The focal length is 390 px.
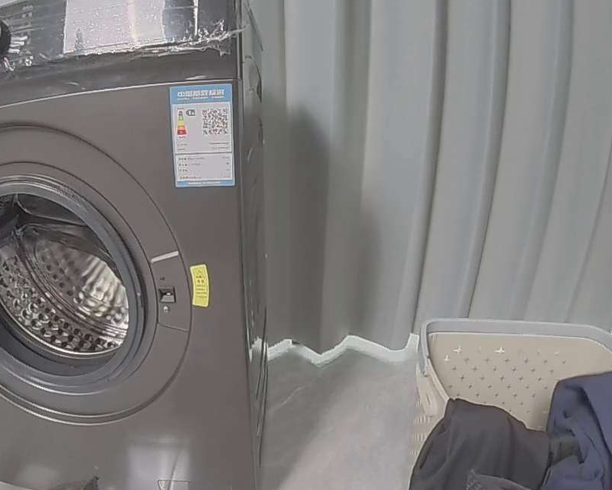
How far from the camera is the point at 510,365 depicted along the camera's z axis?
68.0cm

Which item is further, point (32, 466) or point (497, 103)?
point (497, 103)

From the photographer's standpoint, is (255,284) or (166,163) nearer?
(166,163)

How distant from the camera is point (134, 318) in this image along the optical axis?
482 millimetres

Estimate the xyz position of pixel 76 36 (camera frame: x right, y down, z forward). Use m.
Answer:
(-0.244, -0.235, 0.366)

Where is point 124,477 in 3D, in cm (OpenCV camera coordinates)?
(-31.6, 40.6, 57.7)

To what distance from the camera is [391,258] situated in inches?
43.57

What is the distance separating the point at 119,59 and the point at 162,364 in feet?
1.275

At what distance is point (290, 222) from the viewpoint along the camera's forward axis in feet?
3.497

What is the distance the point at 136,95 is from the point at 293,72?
2.130 feet

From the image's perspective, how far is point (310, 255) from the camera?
3.525ft

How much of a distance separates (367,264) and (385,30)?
638 mm

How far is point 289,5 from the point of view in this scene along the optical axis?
0.919 m

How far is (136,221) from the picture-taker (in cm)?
44.8

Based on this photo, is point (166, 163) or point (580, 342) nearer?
point (166, 163)

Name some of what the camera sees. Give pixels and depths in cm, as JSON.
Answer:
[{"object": "drum", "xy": [53, 278], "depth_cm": 73.3}]

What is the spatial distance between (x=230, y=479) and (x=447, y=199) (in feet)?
2.927

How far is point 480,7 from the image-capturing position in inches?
35.32
